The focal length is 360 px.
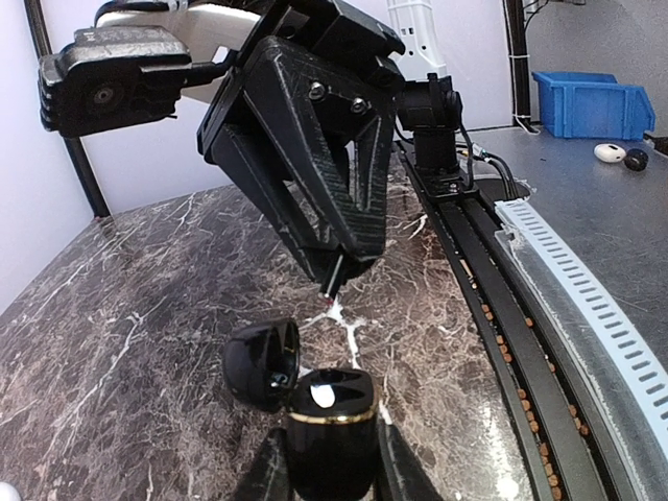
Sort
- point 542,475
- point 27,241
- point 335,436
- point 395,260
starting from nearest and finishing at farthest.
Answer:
point 335,436, point 542,475, point 395,260, point 27,241

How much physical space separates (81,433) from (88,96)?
0.278m

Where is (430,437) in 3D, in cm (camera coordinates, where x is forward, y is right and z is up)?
(19.0, 6.3, -11.2)

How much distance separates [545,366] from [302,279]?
24.0cm

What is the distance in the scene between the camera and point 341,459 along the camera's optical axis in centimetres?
6.8

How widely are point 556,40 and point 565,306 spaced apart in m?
0.836

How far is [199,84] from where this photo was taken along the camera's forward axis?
0.427 ft

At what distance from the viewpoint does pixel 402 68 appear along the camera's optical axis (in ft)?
1.348

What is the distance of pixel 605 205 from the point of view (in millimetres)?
345

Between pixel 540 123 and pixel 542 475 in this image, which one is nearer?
pixel 542 475

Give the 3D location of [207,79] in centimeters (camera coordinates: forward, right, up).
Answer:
(13.1, -4.9, 7.1)

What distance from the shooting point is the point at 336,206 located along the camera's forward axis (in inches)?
4.49

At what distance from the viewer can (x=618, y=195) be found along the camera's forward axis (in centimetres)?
35.5

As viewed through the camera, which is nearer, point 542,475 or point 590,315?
point 542,475

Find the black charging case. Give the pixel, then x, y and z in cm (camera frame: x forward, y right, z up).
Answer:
(332, 432), at (6.8, 0.1, -3.7)

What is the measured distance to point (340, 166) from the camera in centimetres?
15.2

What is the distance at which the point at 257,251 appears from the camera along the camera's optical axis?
0.430m

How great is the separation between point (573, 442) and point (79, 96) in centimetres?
28.7
